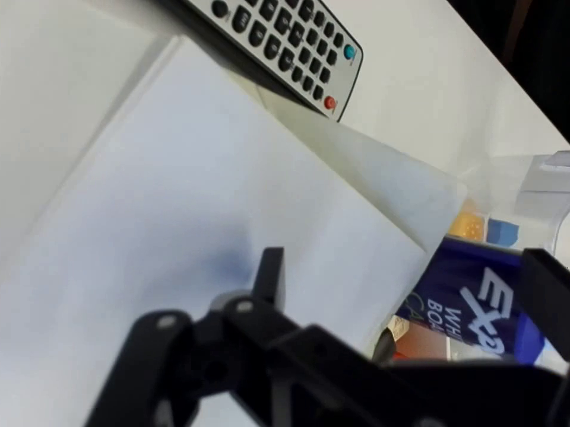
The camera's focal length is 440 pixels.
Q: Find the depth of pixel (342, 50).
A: That's 23 centimeters.
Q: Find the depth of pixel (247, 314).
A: That's 11 centimeters.
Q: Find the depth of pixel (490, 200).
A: That's 38 centimeters.
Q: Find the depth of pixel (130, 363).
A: That's 10 centimeters.
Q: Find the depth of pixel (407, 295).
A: That's 24 centimeters.
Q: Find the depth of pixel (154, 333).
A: That's 11 centimeters.
